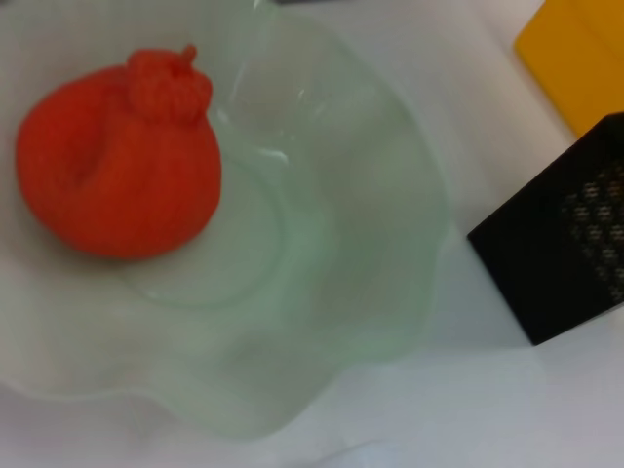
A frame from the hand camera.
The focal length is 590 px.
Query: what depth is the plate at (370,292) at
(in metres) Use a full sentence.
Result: Along the camera's viewing axis, the plate at (370,292) is 0.290 m out.
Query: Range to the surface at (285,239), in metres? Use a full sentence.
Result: From where the picture was taken, the surface at (285,239) is about 0.310 m away.
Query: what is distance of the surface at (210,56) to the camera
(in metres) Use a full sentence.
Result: Measured from the camera, the surface at (210,56) is 0.309 m away.
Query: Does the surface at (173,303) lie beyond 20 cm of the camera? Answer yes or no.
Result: yes
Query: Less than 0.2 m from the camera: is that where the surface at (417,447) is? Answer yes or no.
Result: no
